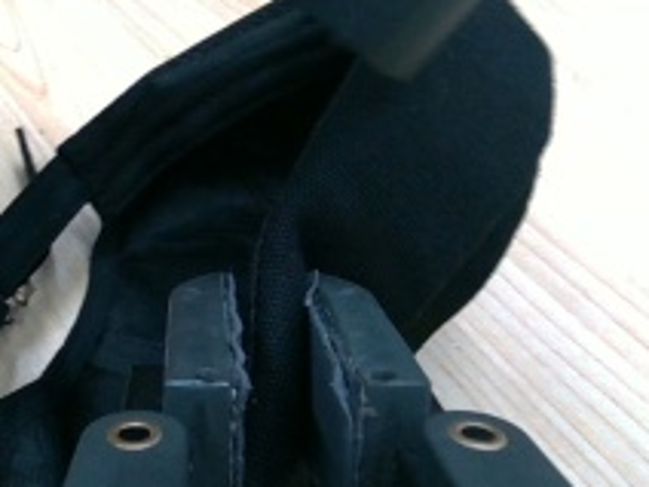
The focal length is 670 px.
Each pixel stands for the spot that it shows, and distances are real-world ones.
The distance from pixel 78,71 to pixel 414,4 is 247mm.
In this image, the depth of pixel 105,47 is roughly 314mm.
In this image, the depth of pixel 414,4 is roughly 89mm.
